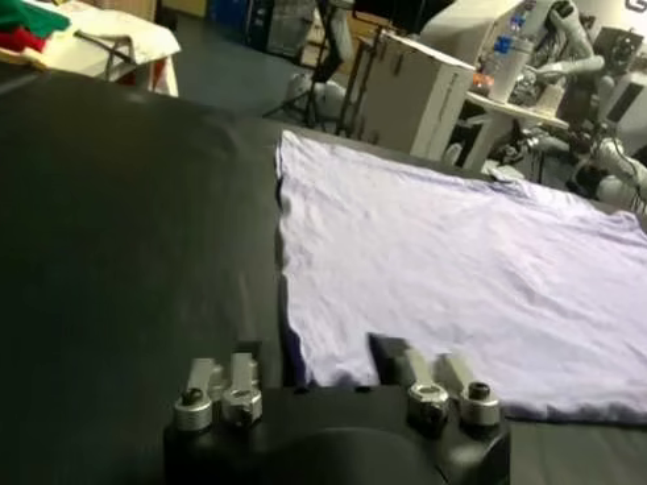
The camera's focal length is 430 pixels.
depth of point (443, 261) Answer: 40.4 cm
In terms of distance from the camera, does point (119, 414) exceed point (618, 112)? Answer: no
i need the depth for point (596, 218) Answer: 63.0 cm
nearer the camera? point (299, 353) or point (618, 305) Answer: point (299, 353)
Distance from point (618, 112) to point (443, 261)? Answer: 196.5 cm
Point (236, 123) — depth? Answer: 56.6 cm
